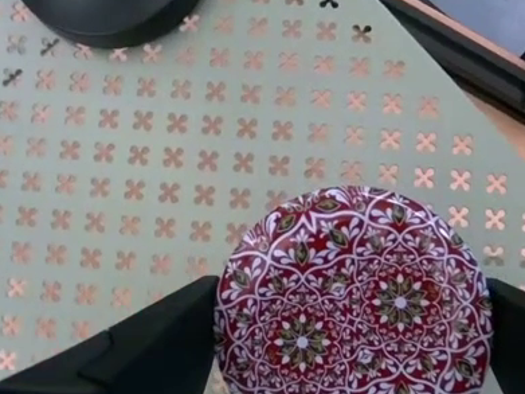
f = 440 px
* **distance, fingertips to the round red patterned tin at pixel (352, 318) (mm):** 19
